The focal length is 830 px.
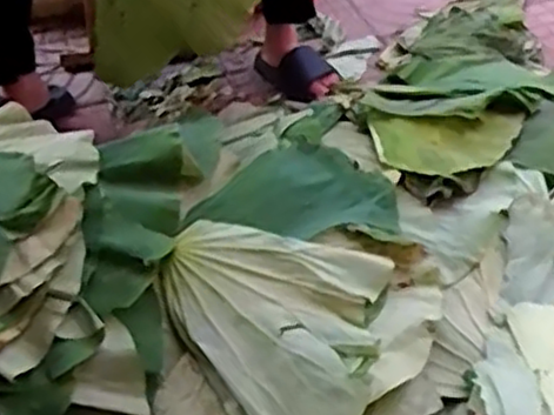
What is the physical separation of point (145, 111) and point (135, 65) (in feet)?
0.533

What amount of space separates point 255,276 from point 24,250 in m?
0.294

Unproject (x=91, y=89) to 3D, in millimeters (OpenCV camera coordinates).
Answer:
(-389, -248, 1746)

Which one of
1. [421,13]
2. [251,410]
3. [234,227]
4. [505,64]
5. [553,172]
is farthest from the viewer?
[421,13]

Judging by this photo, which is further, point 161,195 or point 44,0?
point 44,0

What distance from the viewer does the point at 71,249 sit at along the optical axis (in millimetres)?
1057

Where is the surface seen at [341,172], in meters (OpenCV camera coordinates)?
(0.099, -0.054, 1.259)

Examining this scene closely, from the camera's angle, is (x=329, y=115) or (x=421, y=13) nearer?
(x=329, y=115)

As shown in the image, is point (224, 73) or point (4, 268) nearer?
point (4, 268)

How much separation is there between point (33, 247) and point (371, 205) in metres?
0.466

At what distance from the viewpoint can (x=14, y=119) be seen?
1299mm

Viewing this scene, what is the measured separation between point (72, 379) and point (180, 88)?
0.842 meters

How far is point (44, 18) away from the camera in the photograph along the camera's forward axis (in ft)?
6.356

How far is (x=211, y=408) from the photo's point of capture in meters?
1.036

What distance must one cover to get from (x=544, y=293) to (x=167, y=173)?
564 millimetres

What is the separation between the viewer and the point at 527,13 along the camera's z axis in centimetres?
181.9

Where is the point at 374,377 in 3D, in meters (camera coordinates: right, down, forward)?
(0.120, 0.208, 1.020)

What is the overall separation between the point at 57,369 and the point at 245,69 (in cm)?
92.2

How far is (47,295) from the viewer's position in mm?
1038

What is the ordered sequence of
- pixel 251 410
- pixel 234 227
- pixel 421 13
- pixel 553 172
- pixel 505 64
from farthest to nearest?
pixel 421 13 → pixel 505 64 → pixel 553 172 → pixel 234 227 → pixel 251 410

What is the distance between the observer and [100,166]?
3.799 ft

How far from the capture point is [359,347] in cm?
104.6

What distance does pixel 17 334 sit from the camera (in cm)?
102.2
